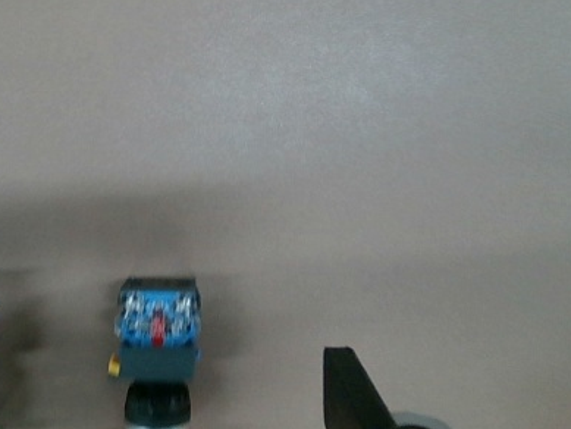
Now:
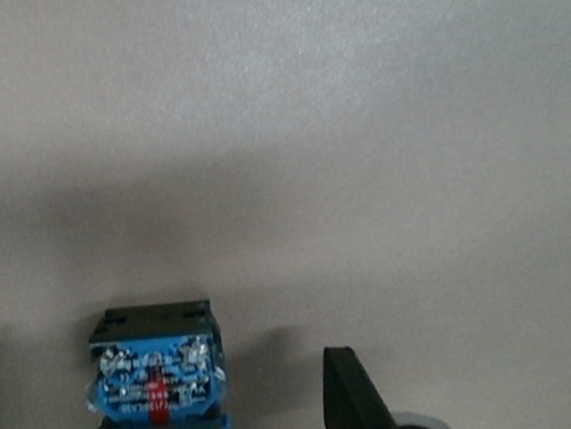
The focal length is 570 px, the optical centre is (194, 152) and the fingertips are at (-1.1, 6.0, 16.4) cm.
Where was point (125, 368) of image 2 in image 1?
[140, 309]
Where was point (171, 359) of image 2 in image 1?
[168, 307]
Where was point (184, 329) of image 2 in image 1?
[178, 290]
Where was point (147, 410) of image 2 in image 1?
[150, 337]
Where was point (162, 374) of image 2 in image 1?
[162, 315]
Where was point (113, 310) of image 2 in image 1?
[134, 277]
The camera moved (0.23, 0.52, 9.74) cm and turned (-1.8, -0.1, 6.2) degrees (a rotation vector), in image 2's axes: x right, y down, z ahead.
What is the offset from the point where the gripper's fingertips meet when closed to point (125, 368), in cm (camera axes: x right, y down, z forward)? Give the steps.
Same point in image 1: (140, 309)
Lens distortion: small
Corrected for the turn = (140, 309) rotated by (1.8, 0.1, -6.2) degrees = (158, 295)
Shift in y = 295 - 368 = -73 px
Pixels from centre = 295 - 152 = 143 px
Depth = (focal length × move down - pixels from centre × move ahead) / shift = (570 × 0.52 - 143 × 9.74) / (-73) = (296.4 - 1392.82) / (-73) = -1096.42 / (-73) = 15.0 cm
Right of the camera = (x - centre x) × depth / focal length = (125 - 194) × 15.0 / 570 = -1.8 cm
Down from the camera = (y - centre y) × depth / focal length = (368 - 152) × 15.0 / 570 = 5.7 cm
From the fingertips = (right, down, depth) - fingertips = (-1.8, 5.7, 15.0) - (-1.1, 6.0, 16.4) = (-0.7, -0.3, -1.4) cm
Would closing now pinch that exact spot? yes
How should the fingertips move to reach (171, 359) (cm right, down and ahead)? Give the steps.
Same point in image 1: (168, 307)
Lens distortion: small
Corrected for the turn = (168, 307) rotated by (1.8, 0.1, -6.2) degrees = (185, 290)
Shift in y = 290 - 359 = -69 px
Pixels from centre = 290 - 152 = 138 px
Depth = (focal length × move down - pixels from centre × move ahead) / shift = (570 × 0.52 - 138 × 9.74) / (-69) = (296.4 - 1344.12) / (-69) = -1047.72 / (-69) = 15.2 cm
Right of the camera = (x - centre x) × depth / focal length = (171 - 194) × 15.2 / 570 = -0.6 cm
Down from the camera = (y - centre y) × depth / focal length = (359 - 152) × 15.2 / 570 = 5.5 cm
From the fingertips = (right, down, depth) - fingertips = (-0.6, 5.5, 15.2) - (-1.1, 6.0, 16.4) = (0.5, -0.5, -1.2) cm
Would closing now pinch that exact spot? yes
